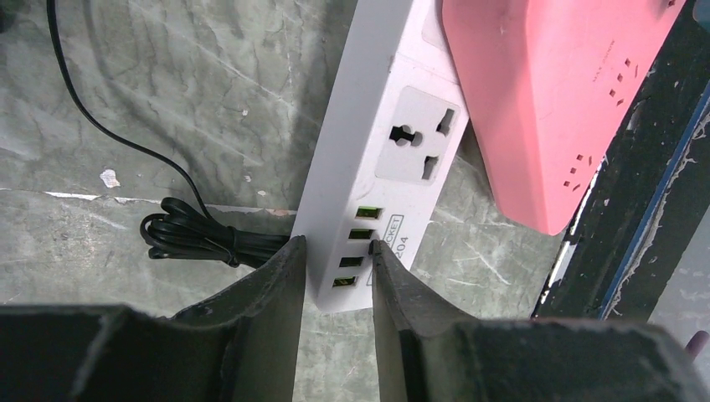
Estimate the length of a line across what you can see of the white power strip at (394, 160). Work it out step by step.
Physical size ≈ 5.5 cm
Edges: (319, 138), (446, 175)
Size in pixels = √((446 − 319)² + (175 − 138)²) = 132 px
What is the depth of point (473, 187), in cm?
19.9
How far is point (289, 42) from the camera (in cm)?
14.7
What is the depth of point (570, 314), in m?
0.264
